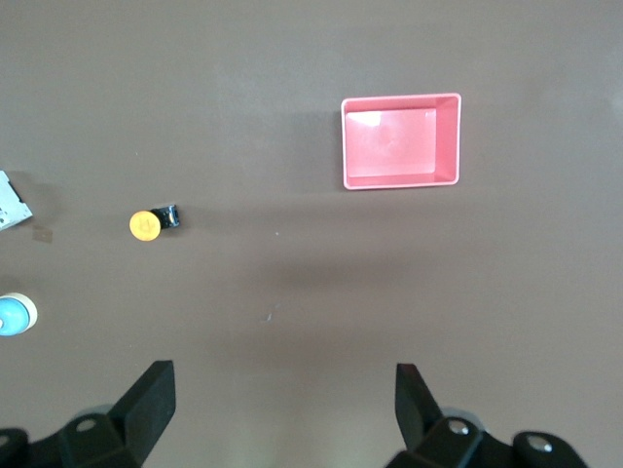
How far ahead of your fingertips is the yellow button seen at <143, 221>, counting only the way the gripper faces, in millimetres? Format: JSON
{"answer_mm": 322}
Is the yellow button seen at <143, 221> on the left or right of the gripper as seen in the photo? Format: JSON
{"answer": "left"}
